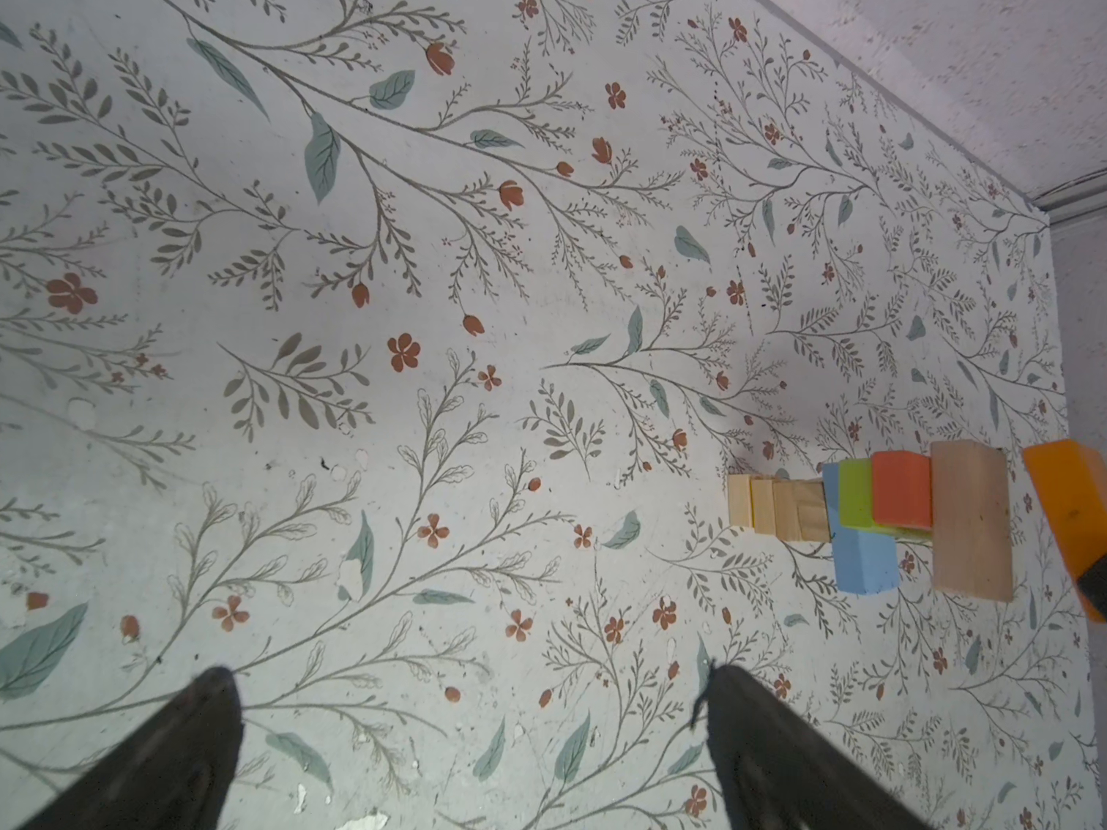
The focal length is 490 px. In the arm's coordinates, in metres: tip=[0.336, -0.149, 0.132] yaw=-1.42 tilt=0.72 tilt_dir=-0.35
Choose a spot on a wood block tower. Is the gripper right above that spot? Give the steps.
Wood block tower: at (883, 519)
Where the gripper would land: (359, 584)
Gap right in the image ≈ 0.212 m
Gap up in the image ≈ 0.024 m
Image right, in the arm's axes = (cos(yaw), sin(yaw)) = (cos(-1.42), sin(-1.42)) = (0.150, -0.989)
Image up, in the arm's axes = (-sin(yaw), cos(yaw)) = (0.989, 0.150)
Move = gap right × image right + gap up × image up = 0.212 × (0.150, -0.989) + 0.024 × (0.989, 0.150) = (0.056, -0.206) m
Target = tip + move = (0.336, -0.149) + (0.056, -0.206) = (0.392, -0.355) m
Length of the move = √(0.056² + (-0.206)²) = 0.213 m
Lined up (within 0.02 m)? 0.213 ≥ 0.02, so no
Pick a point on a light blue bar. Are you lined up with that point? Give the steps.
Light blue bar: at (866, 564)
Where the gripper would land: (359, 584)
Gap right in the image ≈ 0.232 m
Gap up in the image ≈ 0.003 m
Image right, in the arm's axes = (cos(yaw), sin(yaw)) = (cos(-1.42), sin(-1.42)) = (0.150, -0.989)
Image up, in the arm's axes = (-sin(yaw), cos(yaw)) = (0.989, 0.150)
Move = gap right × image right + gap up × image up = 0.232 × (0.150, -0.989) + 0.003 × (0.989, 0.150) = (0.038, -0.229) m
Target = tip + move = (0.336, -0.149) + (0.038, -0.229) = (0.374, -0.378) m
Length of the move = √(0.038² + (-0.229)²) = 0.232 m
Lined up (within 0.02 m)? 0.232 ≥ 0.02, so no
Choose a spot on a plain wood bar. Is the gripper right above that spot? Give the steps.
Plain wood bar: at (969, 523)
Where the gripper would land: (359, 584)
Gap right in the image ≈ 0.224 m
Gap up in the image ≈ 0.024 m
Image right, in the arm's axes = (cos(yaw), sin(yaw)) = (cos(-1.42), sin(-1.42)) = (0.150, -0.989)
Image up, in the arm's axes = (-sin(yaw), cos(yaw)) = (0.989, 0.150)
Move = gap right × image right + gap up × image up = 0.224 × (0.150, -0.989) + 0.024 × (0.989, 0.150) = (0.057, -0.218) m
Target = tip + move = (0.336, -0.149) + (0.057, -0.218) = (0.393, -0.367) m
Length of the move = √(0.057² + (-0.218)²) = 0.225 m
Lined up (within 0.02 m)? 0.225 ≥ 0.02, so no
